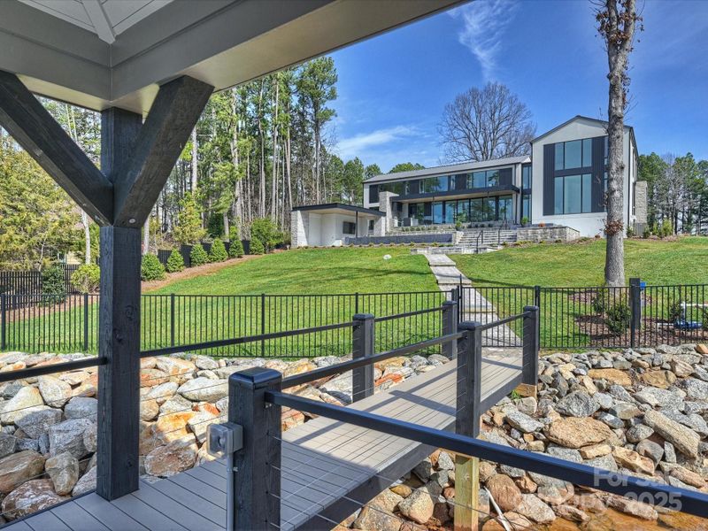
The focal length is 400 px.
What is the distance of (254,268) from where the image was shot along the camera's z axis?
19.6 m

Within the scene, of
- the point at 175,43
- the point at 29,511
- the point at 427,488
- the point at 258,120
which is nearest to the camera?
the point at 175,43

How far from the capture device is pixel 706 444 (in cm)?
508

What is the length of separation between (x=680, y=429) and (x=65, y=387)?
8705mm

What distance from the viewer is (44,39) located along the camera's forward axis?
2.36 meters

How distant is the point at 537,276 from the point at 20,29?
14275 millimetres

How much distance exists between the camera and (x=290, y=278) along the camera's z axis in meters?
16.1

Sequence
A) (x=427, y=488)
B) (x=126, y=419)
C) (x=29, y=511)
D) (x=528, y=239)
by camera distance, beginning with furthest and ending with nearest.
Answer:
(x=528, y=239), (x=427, y=488), (x=29, y=511), (x=126, y=419)

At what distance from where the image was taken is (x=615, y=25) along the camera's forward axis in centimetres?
973

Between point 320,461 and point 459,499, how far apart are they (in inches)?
63.8

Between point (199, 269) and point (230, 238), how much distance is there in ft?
19.3

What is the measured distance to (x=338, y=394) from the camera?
5906 millimetres

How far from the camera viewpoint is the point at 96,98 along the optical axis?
8.66 ft

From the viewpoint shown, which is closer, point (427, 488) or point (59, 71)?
point (59, 71)

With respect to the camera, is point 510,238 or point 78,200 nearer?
point 78,200

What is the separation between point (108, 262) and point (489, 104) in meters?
42.0

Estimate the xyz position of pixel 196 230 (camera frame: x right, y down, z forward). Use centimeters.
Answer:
(-852, -190, 2175)

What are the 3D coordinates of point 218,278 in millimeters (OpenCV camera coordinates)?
(-5929, 560, 17500)

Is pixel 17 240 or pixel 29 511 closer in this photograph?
pixel 29 511

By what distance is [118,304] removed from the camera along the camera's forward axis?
8.95 ft

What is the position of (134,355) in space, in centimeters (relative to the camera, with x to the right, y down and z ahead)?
(-155, 63, 283)

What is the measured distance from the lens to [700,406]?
577cm

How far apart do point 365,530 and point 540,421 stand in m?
3.18
